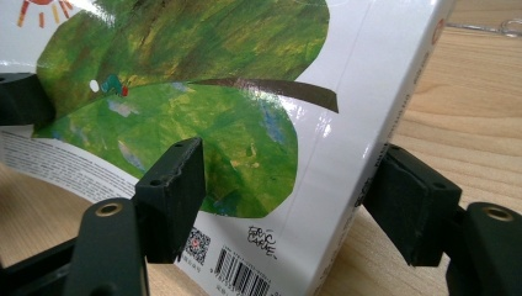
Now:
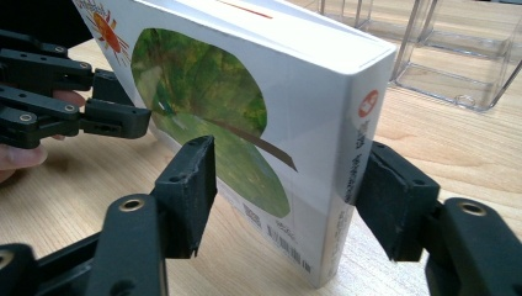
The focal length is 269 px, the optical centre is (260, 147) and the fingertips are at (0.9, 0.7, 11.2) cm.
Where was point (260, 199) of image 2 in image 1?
[236, 194]
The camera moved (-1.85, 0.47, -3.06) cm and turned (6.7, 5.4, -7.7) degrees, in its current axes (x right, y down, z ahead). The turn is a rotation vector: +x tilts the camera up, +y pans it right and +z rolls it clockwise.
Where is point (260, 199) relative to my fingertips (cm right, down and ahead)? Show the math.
Match in image 1: (236, 194)
Lens distortion: small
With the camera's turn undone = (236, 194) rotated by (-6.7, -5.4, 7.7) degrees = (201, 223)
Disparity in x = 201 − 260 = -59 px
Pixels from centre = 201 − 260 = -59 px
Depth = (focal length × move right − pixels from centre × move ahead) / disparity = (269 × (-1.85) − (-59) × (-3.06)) / (-59) = (-497.65 − 180.54) / (-59) = -678.19 / (-59) = 11.5 cm
Right of the camera = (x − centre x) × depth / focal length = (260 − 260) × 11.5 / 269 = 0.0 cm
Down from the camera = (y − centre y) × depth / focal length = (199 − 147) × 11.5 / 269 = 2.2 cm
From the fingertips = (right, down, depth) − fingertips = (0.0, 2.2, 11.5) − (0.9, 0.7, 11.2) = (-0.9, 1.5, 0.3) cm
Is that point where the fingertips would close? maybe
